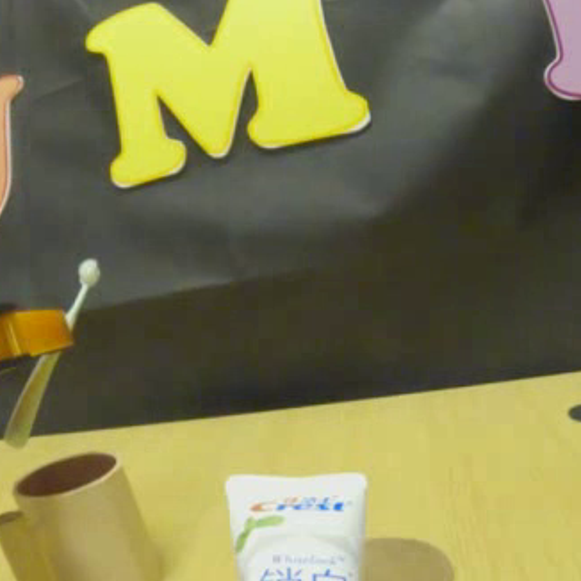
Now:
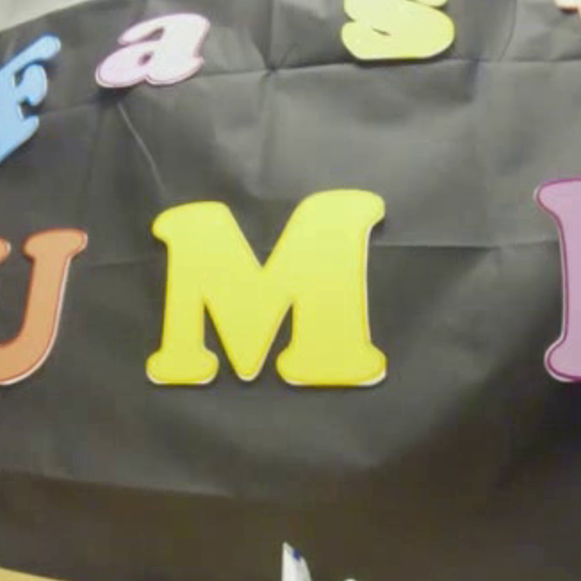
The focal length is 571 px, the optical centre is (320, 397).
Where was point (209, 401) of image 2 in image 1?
[184, 190]
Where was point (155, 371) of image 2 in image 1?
[120, 175]
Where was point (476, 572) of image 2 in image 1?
[521, 328]
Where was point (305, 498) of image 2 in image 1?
[310, 265]
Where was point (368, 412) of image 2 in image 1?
[359, 159]
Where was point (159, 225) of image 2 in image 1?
[92, 40]
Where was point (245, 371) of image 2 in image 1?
[215, 148]
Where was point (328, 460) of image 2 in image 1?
[329, 226]
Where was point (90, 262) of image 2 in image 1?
[29, 98]
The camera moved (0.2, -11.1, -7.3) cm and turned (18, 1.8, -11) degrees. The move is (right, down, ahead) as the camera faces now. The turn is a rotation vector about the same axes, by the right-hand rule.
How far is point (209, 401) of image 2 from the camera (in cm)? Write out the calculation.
In image 1: (184, 190)
Lens distortion: too large to triangulate
Depth ≈ 79.5 cm
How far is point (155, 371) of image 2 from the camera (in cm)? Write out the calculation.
In image 1: (120, 175)
Lens distortion: too large to triangulate
Depth ≈ 81.4 cm
